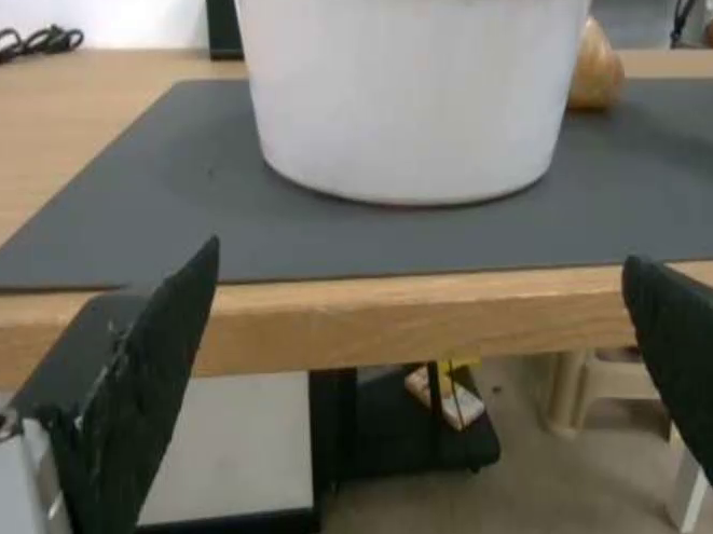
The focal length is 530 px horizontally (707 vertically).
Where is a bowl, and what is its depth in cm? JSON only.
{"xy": [412, 77], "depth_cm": 25.3}
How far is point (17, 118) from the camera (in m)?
0.449
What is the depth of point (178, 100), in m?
0.501
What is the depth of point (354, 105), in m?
0.264
